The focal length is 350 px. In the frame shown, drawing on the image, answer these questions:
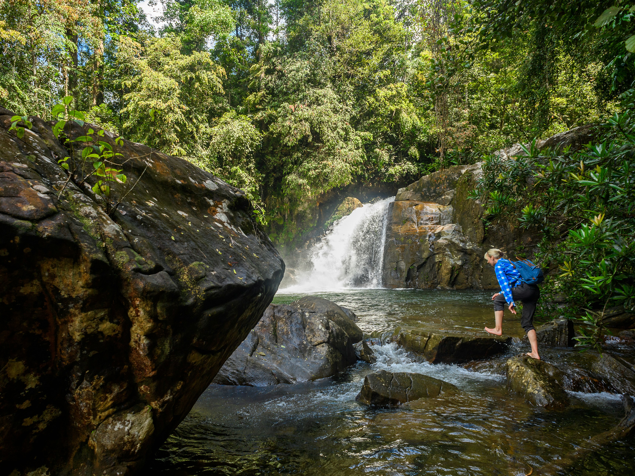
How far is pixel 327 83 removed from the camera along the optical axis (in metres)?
19.1

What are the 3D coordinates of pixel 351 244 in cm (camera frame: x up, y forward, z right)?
(-34, 1899, 185)

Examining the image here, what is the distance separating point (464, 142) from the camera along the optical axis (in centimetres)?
1968

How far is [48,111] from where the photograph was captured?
13.4 metres

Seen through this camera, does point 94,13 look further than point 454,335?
Yes

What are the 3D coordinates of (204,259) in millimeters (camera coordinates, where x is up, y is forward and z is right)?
(-156, 2507, -820)

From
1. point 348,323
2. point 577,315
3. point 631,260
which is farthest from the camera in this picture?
point 348,323

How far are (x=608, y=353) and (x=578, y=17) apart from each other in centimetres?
470

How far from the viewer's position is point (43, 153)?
2.16 m

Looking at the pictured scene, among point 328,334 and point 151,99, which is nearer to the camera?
point 328,334

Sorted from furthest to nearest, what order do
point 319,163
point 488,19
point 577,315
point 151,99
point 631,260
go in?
point 319,163 > point 151,99 > point 577,315 > point 488,19 > point 631,260

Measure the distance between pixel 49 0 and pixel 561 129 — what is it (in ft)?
70.8

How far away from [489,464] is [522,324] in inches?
117

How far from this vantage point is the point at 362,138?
852 inches

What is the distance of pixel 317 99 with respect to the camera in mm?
18533

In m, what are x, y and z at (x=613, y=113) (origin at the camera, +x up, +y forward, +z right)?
(1.22, 3.47, 2.90)

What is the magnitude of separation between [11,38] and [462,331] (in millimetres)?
16518

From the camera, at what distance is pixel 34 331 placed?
1.79 m

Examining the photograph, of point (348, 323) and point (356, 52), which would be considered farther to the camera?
point (356, 52)

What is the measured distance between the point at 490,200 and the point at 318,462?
4.79 m

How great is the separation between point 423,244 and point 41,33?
54.1 ft

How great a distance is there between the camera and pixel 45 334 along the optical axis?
1.83 meters

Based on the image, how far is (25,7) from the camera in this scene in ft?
38.5
